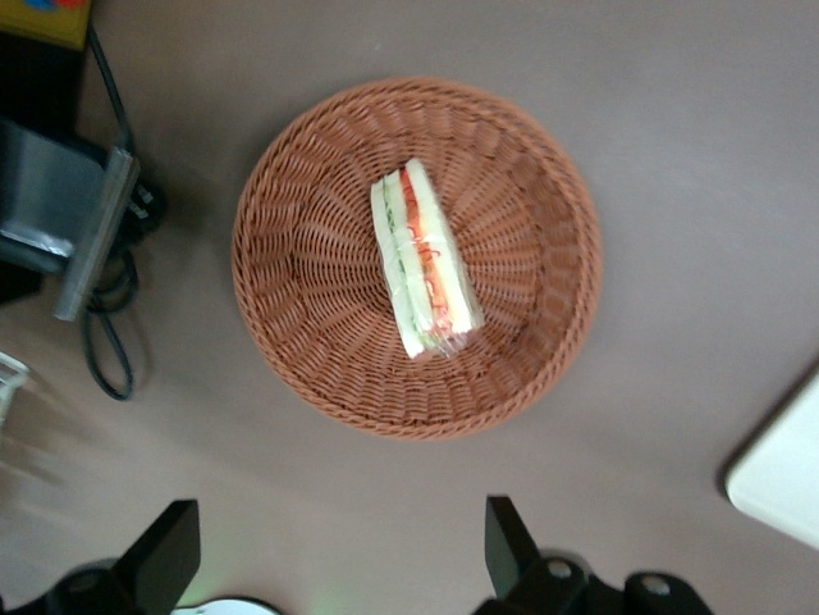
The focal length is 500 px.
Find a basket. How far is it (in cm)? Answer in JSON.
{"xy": [306, 282], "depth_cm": 45.0}
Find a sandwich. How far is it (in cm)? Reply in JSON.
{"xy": [426, 260], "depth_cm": 34.6}
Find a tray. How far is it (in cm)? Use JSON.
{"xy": [786, 479], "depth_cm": 48.0}
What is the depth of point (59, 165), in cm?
38.0
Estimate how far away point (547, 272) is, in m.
0.422
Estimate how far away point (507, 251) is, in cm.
42.1
